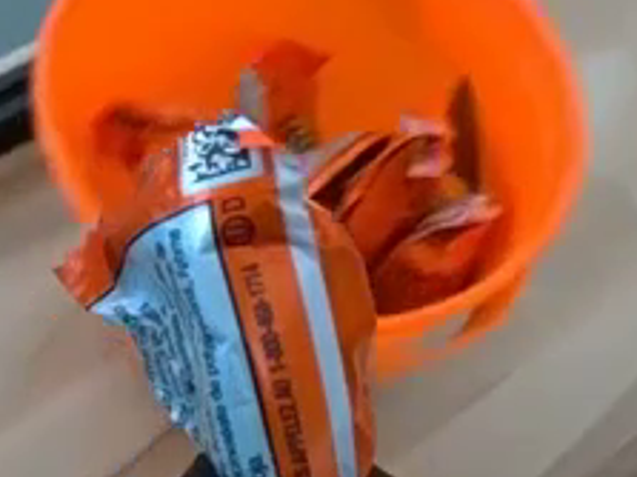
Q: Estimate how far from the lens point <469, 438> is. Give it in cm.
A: 33 cm
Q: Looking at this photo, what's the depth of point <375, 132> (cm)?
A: 30 cm
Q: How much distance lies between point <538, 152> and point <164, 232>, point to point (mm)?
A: 193 mm
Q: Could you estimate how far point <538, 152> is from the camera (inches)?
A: 11 in
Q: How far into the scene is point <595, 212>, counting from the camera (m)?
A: 0.39 m
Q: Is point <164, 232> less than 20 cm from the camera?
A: yes
